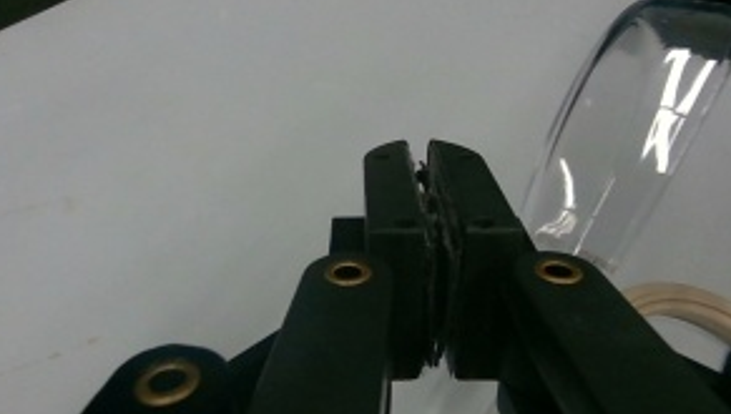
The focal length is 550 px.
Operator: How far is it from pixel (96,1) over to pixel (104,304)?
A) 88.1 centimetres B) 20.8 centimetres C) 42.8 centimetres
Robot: B) 20.8 centimetres
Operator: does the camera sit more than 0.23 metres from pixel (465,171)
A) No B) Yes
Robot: A) No
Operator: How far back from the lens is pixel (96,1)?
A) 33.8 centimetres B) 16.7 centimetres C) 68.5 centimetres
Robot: A) 33.8 centimetres
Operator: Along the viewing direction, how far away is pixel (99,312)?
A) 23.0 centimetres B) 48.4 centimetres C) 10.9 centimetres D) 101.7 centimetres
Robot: A) 23.0 centimetres
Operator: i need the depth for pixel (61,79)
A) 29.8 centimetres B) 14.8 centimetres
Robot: A) 29.8 centimetres
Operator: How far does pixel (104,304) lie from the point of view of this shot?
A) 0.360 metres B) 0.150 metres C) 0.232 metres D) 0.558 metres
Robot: C) 0.232 metres
